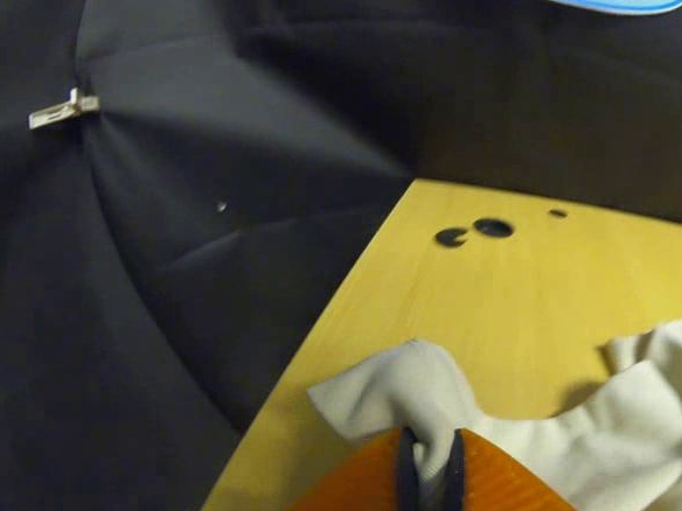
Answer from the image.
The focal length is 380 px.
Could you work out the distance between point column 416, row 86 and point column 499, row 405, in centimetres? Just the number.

44.1

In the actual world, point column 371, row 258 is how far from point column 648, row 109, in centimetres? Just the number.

42.5

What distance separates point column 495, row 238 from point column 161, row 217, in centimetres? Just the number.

46.7

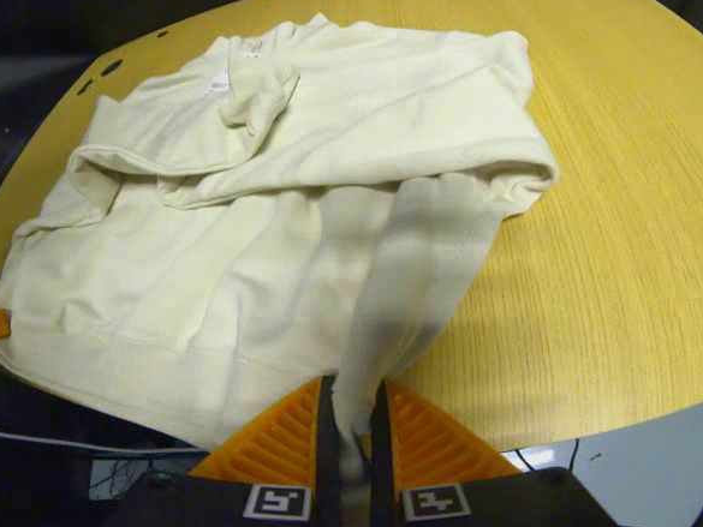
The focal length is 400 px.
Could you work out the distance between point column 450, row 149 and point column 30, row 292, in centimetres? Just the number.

40.0

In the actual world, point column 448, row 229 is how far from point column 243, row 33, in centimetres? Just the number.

50.3

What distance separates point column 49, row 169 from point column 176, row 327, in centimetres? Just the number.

42.6

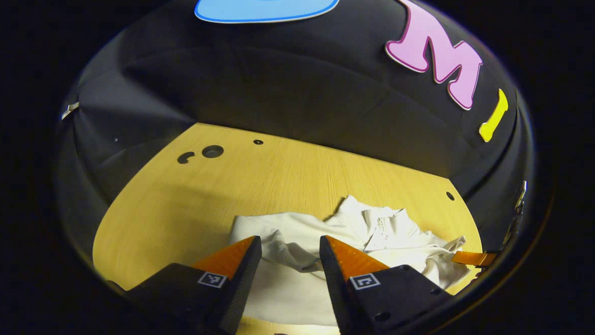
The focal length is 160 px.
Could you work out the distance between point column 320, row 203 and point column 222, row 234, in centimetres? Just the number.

18.6

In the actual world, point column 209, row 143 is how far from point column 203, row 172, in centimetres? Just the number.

12.3

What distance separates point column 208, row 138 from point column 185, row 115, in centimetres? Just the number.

13.7

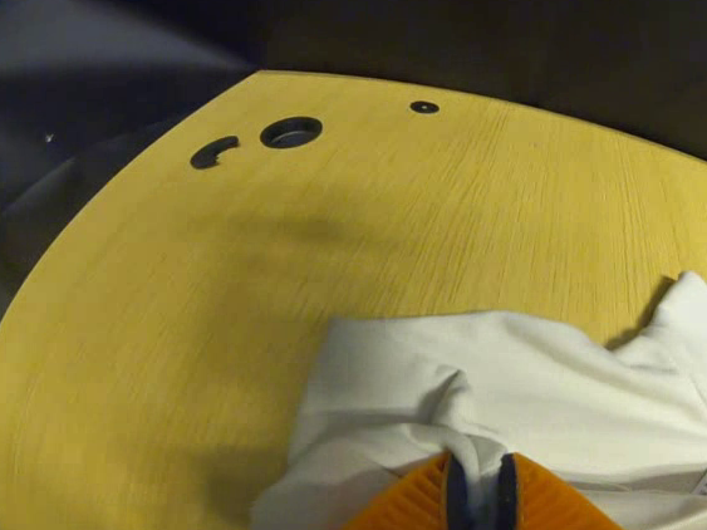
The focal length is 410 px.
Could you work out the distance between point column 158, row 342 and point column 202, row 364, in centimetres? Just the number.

3.6

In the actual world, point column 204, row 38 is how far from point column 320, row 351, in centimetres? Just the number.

42.8

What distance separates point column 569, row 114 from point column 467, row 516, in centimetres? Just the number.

38.5

